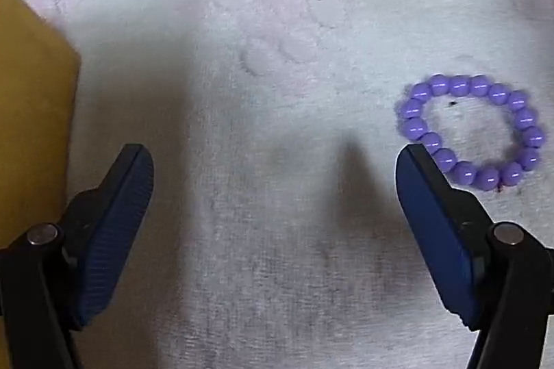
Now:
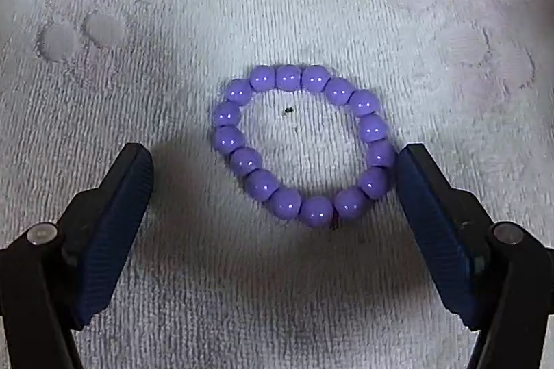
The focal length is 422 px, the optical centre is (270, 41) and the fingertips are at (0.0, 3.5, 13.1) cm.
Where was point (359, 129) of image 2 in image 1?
[515, 119]
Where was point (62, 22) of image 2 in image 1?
[260, 44]
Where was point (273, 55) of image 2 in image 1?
[436, 62]
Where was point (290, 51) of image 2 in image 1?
[448, 58]
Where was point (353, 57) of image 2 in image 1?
[495, 59]
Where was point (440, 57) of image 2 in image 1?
out of view
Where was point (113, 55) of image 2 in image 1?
[311, 68]
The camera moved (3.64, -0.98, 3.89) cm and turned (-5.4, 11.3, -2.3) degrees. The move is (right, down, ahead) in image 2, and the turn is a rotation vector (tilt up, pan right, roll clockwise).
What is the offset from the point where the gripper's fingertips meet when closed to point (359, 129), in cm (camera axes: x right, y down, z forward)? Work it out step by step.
Same point in image 1: (515, 119)
Lens distortion: too large to triangulate
Depth ≈ 12.4 cm
Right of the camera = (x - centre x) * depth / focal length = (359 - 270) * 12.4 / 422 = 2.6 cm
Down from the camera = (y - centre y) * depth / focal length = (129 - 41) * 12.4 / 422 = 2.6 cm
Offset = (right, down, depth) - fingertips = (2.6, 2.6, 12.4) - (0.0, 3.5, 13.1) = (2.6, -0.9, -0.7) cm
Would the fingertips close on that exact spot? maybe
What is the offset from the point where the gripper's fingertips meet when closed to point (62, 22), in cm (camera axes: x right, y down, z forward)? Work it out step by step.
Same point in image 1: (260, 44)
Lens distortion: too large to triangulate
Depth ≈ 14.2 cm
Right of the camera ≈ -7.7 cm
Down from the camera ≈ -0.7 cm
Offset = (right, down, depth) - fingertips = (-7.7, -0.7, 14.2) - (0.0, 3.5, 13.1) = (-7.7, -4.2, 1.1) cm
Would the fingertips close on that exact spot? no
